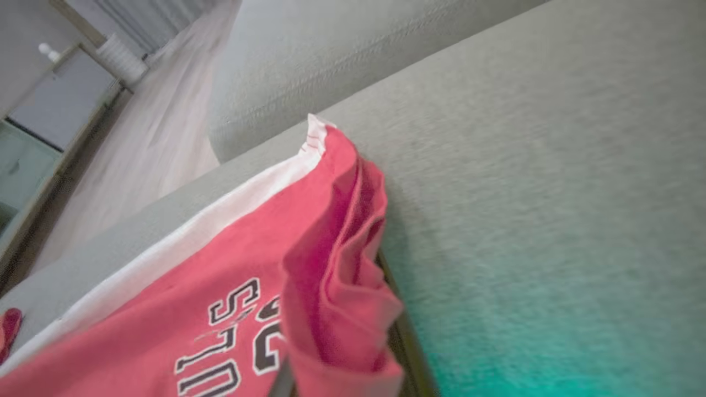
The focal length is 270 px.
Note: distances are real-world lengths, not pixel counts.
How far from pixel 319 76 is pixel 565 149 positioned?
0.932ft

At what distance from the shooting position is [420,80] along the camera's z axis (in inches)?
7.02

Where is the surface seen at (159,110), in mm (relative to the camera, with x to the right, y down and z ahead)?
(-1226, -701, 1687)

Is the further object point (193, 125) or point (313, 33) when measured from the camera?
point (193, 125)

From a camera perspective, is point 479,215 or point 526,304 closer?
point 526,304

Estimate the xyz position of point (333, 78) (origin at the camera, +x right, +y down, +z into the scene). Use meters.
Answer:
(-0.023, -0.168, 0.318)

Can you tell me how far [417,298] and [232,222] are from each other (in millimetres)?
111

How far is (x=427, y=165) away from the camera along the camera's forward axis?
0.135 meters

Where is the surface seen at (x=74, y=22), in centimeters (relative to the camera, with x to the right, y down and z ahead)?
(-226.7, -161.3, 204.9)

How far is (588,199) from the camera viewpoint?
0.096m

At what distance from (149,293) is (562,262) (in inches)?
7.60

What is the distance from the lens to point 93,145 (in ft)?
6.693

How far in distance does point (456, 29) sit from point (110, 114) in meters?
3.096

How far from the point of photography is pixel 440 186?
125mm

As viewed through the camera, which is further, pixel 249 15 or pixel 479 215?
pixel 249 15

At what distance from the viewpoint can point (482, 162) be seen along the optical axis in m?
0.123

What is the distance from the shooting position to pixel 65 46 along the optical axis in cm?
209.4

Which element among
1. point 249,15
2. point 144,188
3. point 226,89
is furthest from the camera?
point 144,188

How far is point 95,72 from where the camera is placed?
1984 mm

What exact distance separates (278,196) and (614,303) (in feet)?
0.479

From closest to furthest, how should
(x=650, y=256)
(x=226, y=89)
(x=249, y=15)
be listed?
1. (x=650, y=256)
2. (x=226, y=89)
3. (x=249, y=15)

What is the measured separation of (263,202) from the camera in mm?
156

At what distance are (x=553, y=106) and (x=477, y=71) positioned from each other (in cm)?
5.3
